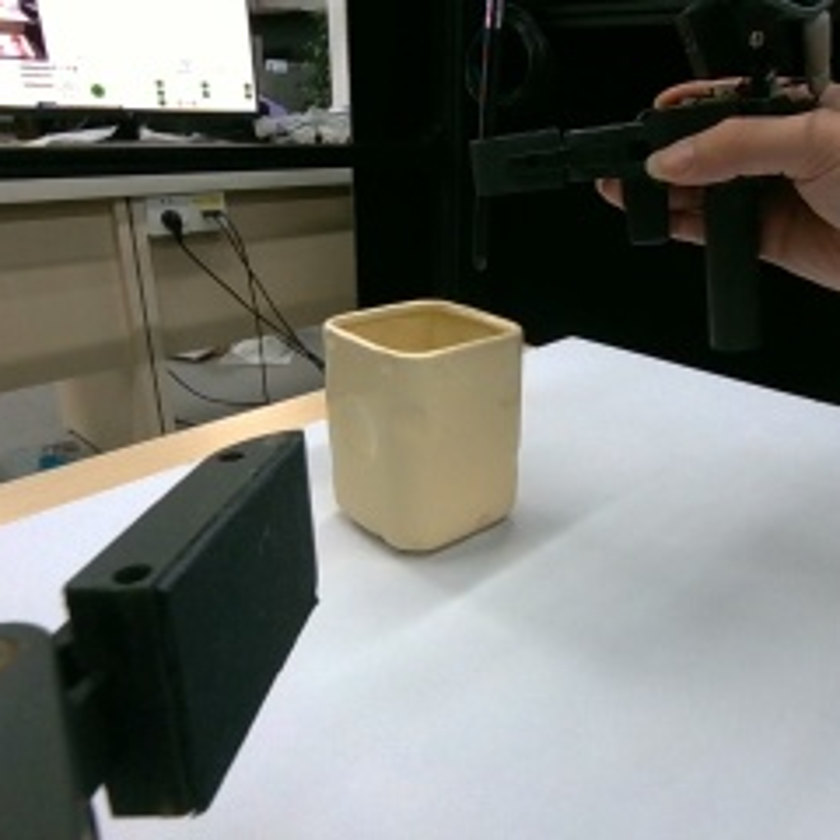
<question>If you edit the photo so the monitor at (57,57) and the cup trade places, would the cup then be on the right or left of the monitor?</question>
<answer>Left.</answer>
<question>If I want a cropped picture showing the cup without the monitor, should I cut from the left or right side?</question>
<answer>Left.</answer>
<question>Towing the monitor and the cup away from the lens together, is the cup the trailing one?</question>
<answer>Yes.</answer>
